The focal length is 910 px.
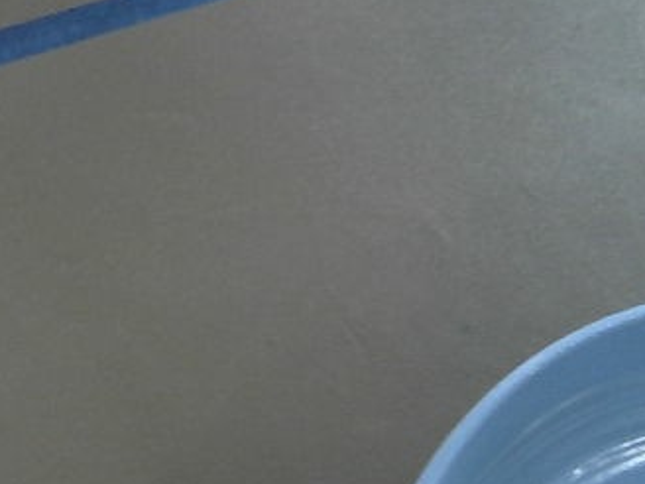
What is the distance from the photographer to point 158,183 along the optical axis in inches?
8.45

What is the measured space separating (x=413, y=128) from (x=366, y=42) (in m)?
0.027

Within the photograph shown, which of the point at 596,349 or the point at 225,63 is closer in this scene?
the point at 596,349

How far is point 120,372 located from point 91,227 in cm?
3.5

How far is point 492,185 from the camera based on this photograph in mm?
230

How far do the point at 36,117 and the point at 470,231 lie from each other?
10.7 centimetres

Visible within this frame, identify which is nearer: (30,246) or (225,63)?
(30,246)

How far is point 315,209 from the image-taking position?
0.718 feet

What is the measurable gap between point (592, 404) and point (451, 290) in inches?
1.66

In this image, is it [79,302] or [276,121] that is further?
[276,121]

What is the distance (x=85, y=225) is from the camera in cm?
20.7

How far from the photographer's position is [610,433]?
195 millimetres

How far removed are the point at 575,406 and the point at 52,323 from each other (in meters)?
0.113

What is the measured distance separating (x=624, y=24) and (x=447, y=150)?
0.220 ft

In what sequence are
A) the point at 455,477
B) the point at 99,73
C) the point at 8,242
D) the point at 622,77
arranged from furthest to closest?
the point at 622,77 → the point at 99,73 → the point at 8,242 → the point at 455,477

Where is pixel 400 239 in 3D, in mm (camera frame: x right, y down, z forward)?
(18, -1, 220)

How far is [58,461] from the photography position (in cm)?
18.5

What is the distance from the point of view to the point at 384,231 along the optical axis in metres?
0.220

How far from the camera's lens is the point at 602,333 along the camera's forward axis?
189 mm

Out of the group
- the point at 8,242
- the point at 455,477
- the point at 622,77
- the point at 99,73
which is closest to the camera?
the point at 455,477

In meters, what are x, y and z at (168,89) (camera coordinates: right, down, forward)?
(-0.038, -0.037, 0.225)

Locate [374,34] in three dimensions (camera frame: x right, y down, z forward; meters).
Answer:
(0.013, -0.053, 0.242)

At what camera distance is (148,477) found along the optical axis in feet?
0.613
